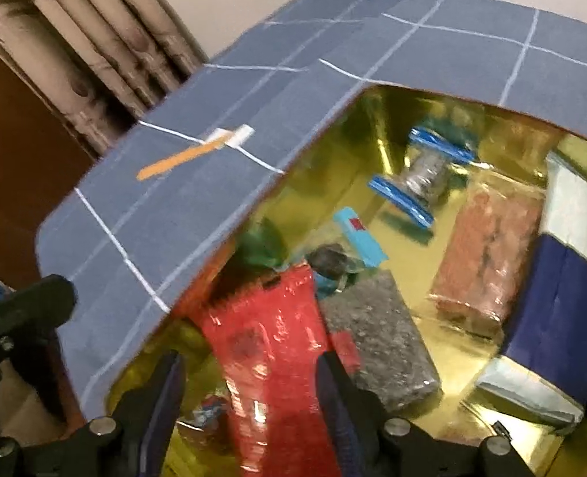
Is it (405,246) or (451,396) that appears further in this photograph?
(405,246)

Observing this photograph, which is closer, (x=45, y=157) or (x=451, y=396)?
(x=451, y=396)

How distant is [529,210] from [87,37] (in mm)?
1132

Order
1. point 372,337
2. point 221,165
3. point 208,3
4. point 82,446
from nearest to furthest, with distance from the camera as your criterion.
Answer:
point 82,446, point 372,337, point 221,165, point 208,3

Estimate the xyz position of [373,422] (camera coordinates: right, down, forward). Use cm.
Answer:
(2.1, 4.4, 7.5)

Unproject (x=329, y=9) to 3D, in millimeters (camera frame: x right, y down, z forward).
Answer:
(68, -367, 479)

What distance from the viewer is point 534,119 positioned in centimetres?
16.2

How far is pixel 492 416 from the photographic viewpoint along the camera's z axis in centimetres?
13.7

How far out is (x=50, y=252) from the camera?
38.6 cm

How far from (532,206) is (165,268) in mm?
274

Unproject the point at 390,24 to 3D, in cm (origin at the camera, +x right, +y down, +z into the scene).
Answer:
(13.0, -26.8, 37.4)

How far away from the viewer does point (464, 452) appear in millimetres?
67

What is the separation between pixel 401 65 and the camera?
1.038 ft

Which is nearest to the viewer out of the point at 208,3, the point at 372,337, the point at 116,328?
the point at 372,337

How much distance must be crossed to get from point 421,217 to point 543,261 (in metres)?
0.080

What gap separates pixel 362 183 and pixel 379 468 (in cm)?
20.6

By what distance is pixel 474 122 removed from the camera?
0.196 metres

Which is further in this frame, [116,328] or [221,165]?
[221,165]

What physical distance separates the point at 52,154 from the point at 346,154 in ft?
3.771

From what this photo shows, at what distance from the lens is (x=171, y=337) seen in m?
0.180

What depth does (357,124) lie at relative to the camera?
9.19 inches

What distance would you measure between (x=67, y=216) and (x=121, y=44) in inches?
30.73

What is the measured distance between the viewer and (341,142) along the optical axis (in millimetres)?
229
